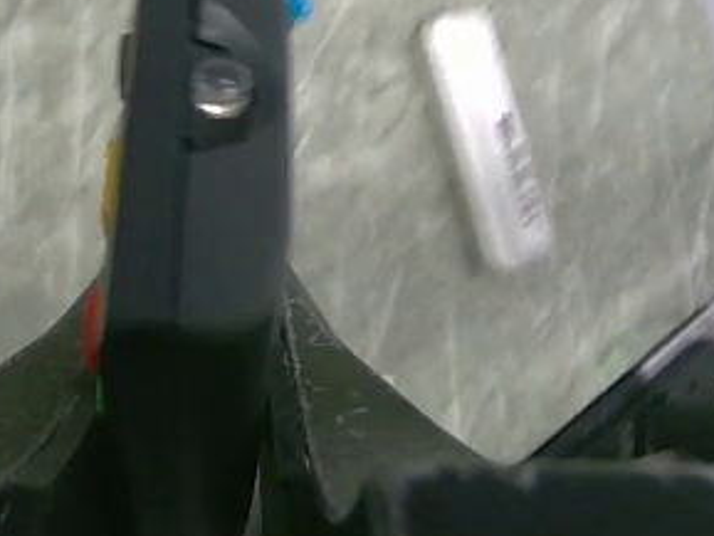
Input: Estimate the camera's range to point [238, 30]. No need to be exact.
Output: About 8 centimetres from the camera.
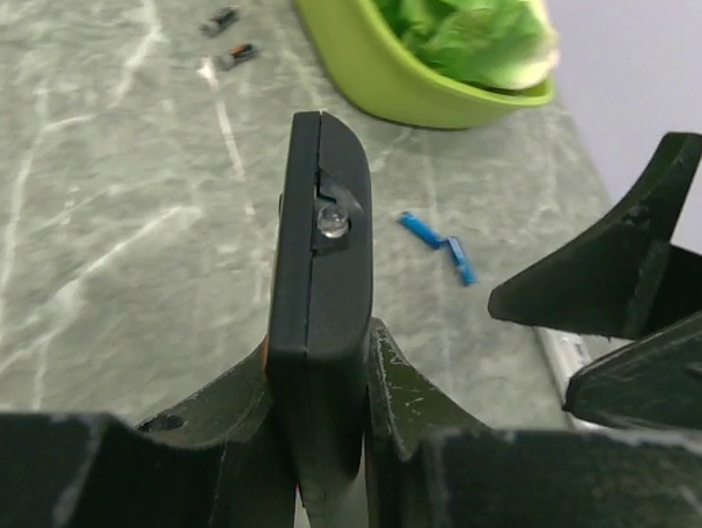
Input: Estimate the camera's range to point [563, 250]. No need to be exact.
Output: About 24 centimetres from the camera.
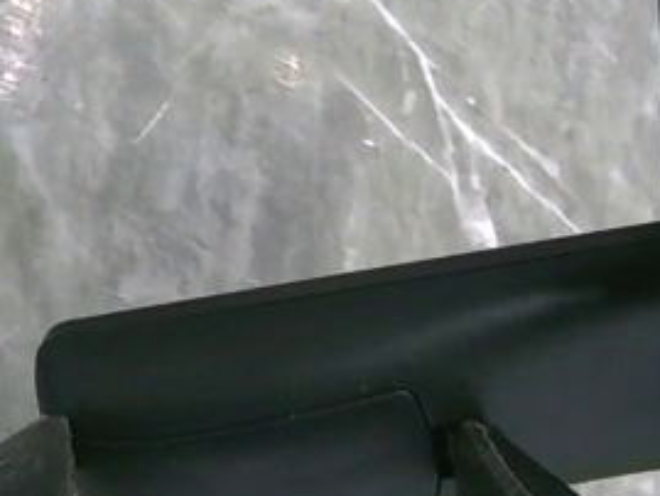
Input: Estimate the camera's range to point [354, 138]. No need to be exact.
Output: About 33 centimetres from the camera.
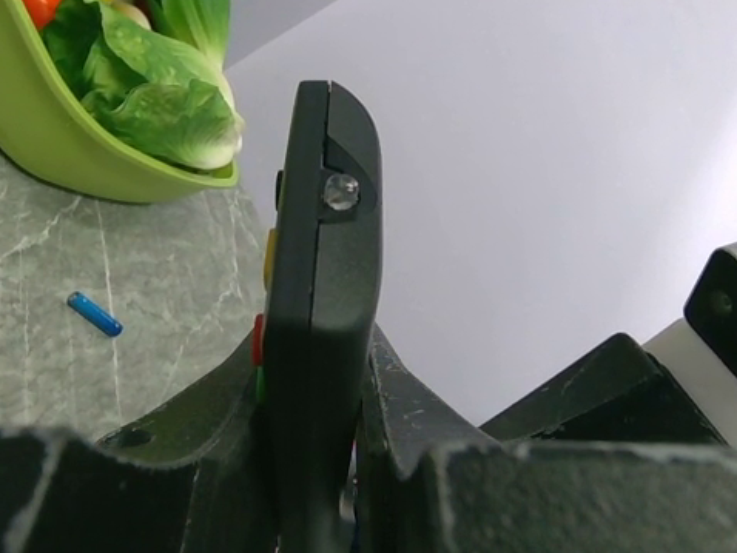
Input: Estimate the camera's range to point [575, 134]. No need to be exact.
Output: About 82 centimetres from the camera.
